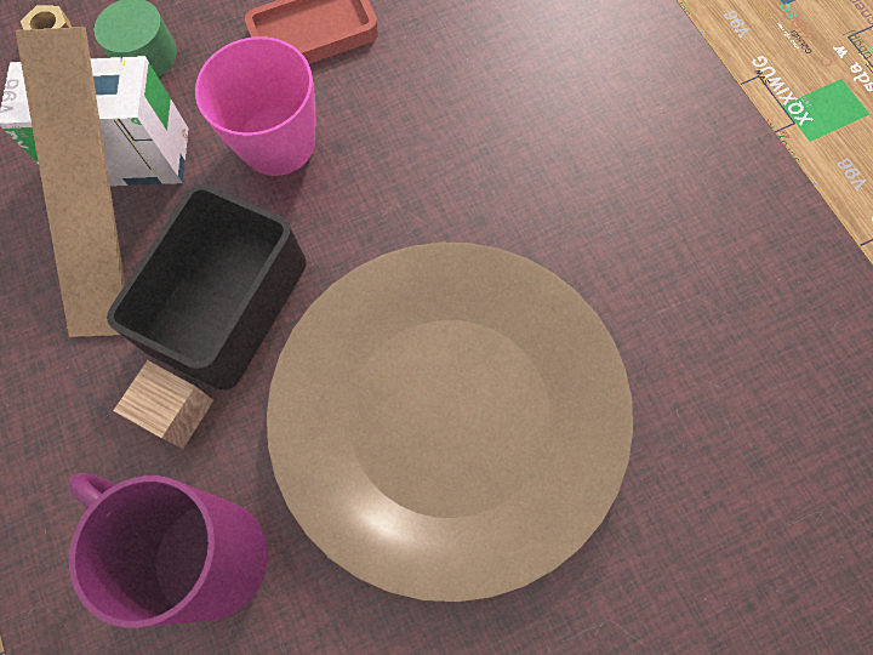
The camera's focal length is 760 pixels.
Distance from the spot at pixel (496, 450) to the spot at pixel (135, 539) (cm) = 22.1
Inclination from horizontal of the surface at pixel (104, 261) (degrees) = 35
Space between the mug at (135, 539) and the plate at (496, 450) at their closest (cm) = 2.4
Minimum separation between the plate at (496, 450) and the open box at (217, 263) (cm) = 2.4
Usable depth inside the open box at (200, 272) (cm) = 4.7
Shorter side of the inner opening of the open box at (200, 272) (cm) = 7.0
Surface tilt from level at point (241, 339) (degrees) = 90
